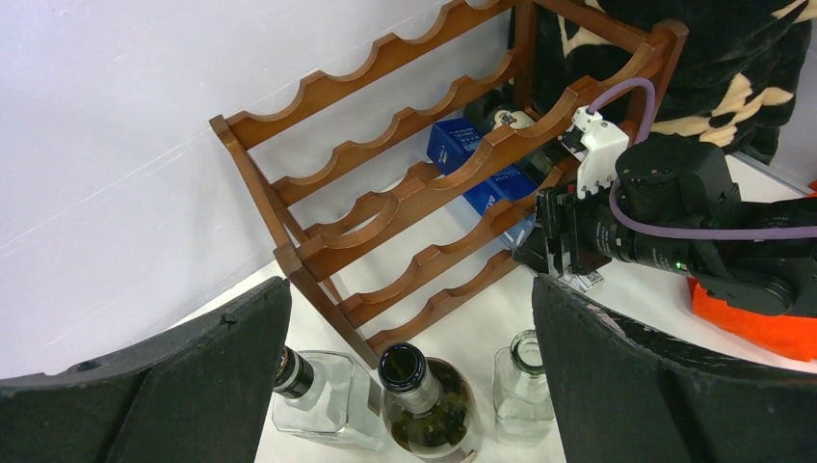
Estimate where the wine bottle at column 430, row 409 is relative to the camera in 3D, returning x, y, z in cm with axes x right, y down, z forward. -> (1.0, 12.3, 29.0)
